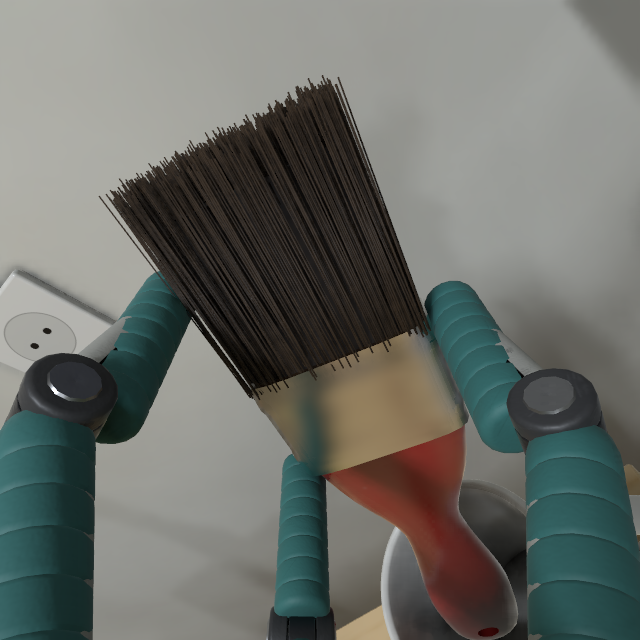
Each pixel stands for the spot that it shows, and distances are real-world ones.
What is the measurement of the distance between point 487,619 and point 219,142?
198mm

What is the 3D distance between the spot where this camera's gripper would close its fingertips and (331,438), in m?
0.02

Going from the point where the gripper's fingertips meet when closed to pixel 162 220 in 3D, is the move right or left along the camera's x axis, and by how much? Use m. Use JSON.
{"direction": "left", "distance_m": 0.031}

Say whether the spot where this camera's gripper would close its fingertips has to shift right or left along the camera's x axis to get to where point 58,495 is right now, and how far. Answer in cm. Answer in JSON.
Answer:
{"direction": "left", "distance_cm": 3.1}

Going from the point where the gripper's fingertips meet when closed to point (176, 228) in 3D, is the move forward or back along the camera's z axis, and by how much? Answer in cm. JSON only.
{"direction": "back", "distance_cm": 2.7}

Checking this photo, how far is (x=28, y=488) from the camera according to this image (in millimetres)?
62

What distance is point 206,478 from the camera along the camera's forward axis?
0.53 m

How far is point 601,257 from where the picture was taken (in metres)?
0.43

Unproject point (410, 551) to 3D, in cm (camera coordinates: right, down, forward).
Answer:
(4.2, 10.8, 22.4)

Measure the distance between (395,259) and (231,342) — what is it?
4.5 cm

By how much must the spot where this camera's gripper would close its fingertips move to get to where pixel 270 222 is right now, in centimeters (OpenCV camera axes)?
(-0.8, -3.7, -2.7)

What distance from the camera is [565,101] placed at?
336mm

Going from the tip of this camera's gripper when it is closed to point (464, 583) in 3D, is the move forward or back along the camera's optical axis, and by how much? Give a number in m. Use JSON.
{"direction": "forward", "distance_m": 0.046}

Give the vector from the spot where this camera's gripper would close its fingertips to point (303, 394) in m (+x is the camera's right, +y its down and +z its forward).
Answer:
(-0.001, 0.003, -0.005)

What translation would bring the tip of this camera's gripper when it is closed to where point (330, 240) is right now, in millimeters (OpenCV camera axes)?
(5, -33, -25)

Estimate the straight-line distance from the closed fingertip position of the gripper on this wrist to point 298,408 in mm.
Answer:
8

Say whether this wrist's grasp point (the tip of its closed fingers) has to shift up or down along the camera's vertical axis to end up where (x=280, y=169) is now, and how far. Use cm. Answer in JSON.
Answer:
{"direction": "up", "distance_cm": 4.6}

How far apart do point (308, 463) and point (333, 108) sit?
0.10 meters

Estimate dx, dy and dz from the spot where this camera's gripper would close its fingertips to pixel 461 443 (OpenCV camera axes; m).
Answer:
(0.044, 0.020, 0.012)

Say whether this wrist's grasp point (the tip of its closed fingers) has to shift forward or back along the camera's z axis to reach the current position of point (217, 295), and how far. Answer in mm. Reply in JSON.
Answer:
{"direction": "back", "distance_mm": 19}
